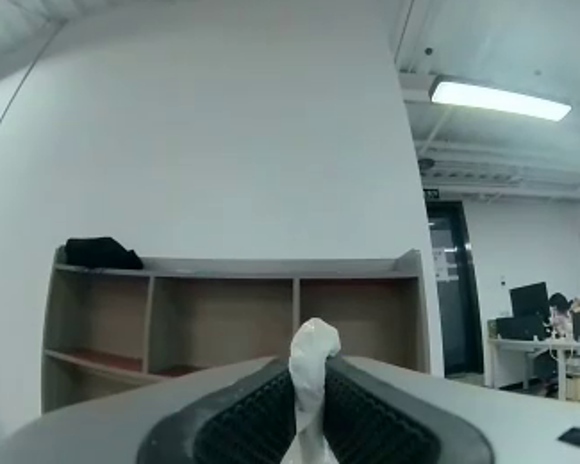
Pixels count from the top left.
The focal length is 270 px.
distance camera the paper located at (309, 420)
Roughly 10.4 cm.
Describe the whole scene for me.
The gripper is holding a crumpled white item upright above a pale surface, with a shelf unit against a tall white wall behind it. To the right, the room opens onto a dark-framed door and a white desk with a black monitor. A bright rectangular light hangs from the ceiling above that area.
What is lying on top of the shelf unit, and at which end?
A black, soft-looking item is lying on top of the shelf unit at its left end.
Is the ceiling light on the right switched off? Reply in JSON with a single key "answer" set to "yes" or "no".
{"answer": "no"}
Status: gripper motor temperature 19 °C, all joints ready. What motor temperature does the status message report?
19 °C
